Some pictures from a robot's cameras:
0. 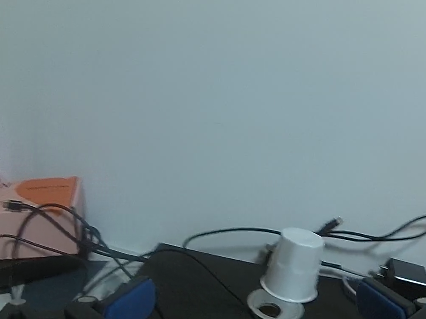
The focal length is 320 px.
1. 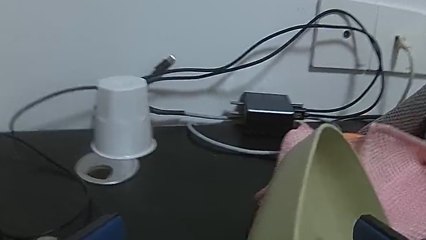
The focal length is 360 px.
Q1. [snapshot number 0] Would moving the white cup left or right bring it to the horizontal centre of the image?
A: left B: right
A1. A: left

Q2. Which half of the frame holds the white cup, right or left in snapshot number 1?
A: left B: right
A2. A: left

